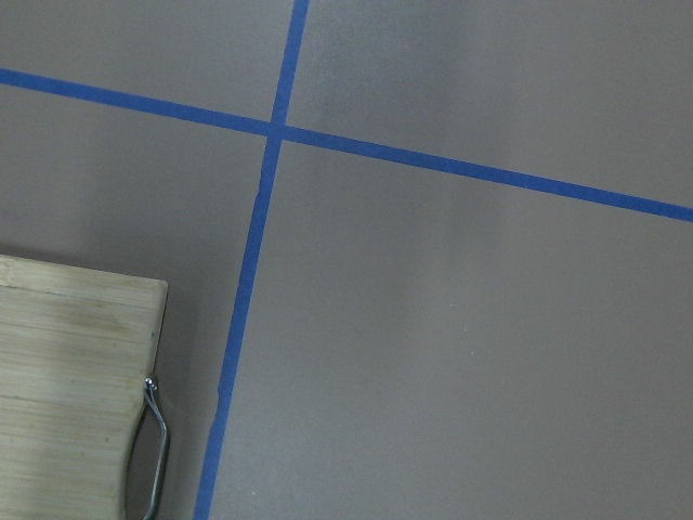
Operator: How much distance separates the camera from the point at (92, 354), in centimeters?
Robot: approximately 31.4 centimeters
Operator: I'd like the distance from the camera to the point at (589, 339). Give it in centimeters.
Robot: approximately 36.0 centimeters
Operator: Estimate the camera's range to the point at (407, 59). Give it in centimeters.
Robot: approximately 35.8 centimeters
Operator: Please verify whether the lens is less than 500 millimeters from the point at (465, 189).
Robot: yep
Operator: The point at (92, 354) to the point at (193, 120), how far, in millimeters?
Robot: approximately 166 millimeters
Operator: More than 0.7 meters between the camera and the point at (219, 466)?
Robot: nope
